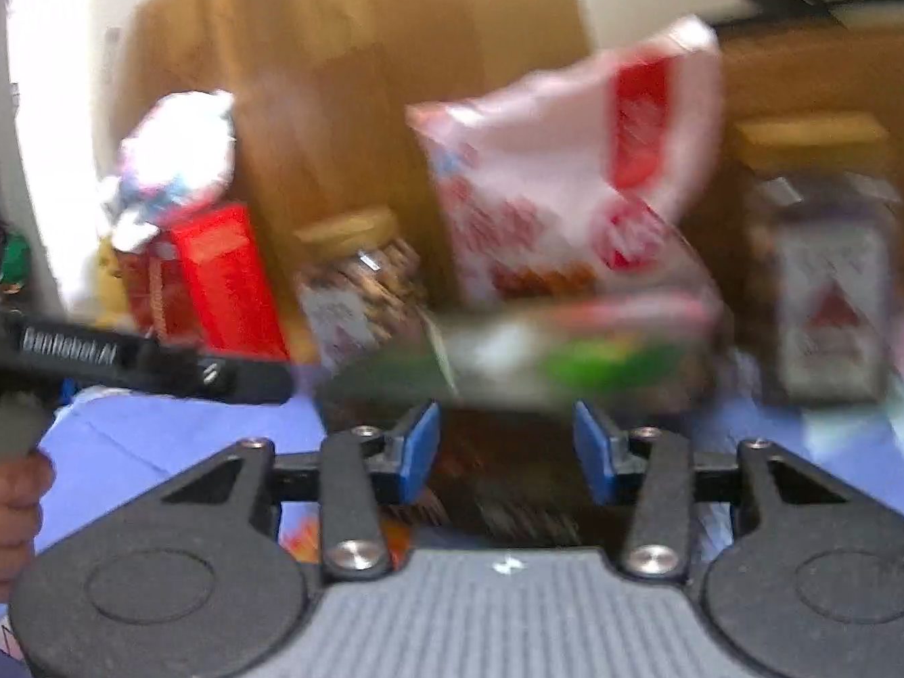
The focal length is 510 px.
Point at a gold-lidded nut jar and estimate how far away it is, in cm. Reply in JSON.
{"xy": [357, 285], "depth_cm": 38.9}
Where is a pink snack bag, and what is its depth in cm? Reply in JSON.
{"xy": [568, 178], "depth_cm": 31.2}
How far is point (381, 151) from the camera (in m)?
0.439
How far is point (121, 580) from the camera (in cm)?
4.0
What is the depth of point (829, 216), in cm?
21.7
